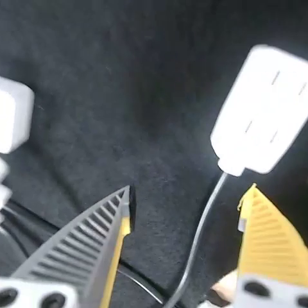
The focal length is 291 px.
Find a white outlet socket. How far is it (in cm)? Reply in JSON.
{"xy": [270, 118], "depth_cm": 11.8}
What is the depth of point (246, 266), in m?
0.086
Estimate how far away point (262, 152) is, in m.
0.124
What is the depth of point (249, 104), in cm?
11.8
